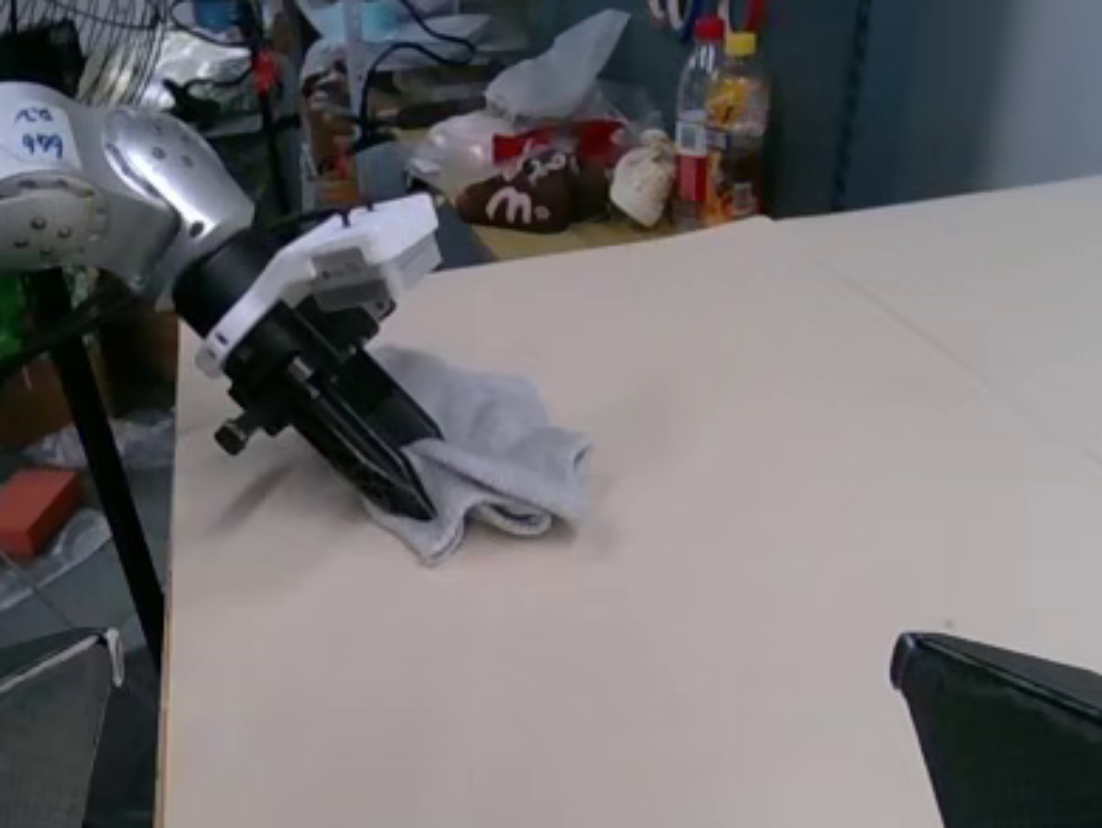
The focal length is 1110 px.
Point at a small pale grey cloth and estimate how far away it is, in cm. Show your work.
Position in the image: (507, 470)
Endpoints: (408, 455), (583, 465)
Apparent size = √((583 - 408)² + (465 - 455)²) = 175 px
Actual size ≈ 7.3 cm
Depth = focal length × actual size / apparent size = 1110 × 7.3 / 175 = 46.3 cm
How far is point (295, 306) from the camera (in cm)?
41.2
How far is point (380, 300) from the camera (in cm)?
41.6
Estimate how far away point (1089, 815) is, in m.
0.074
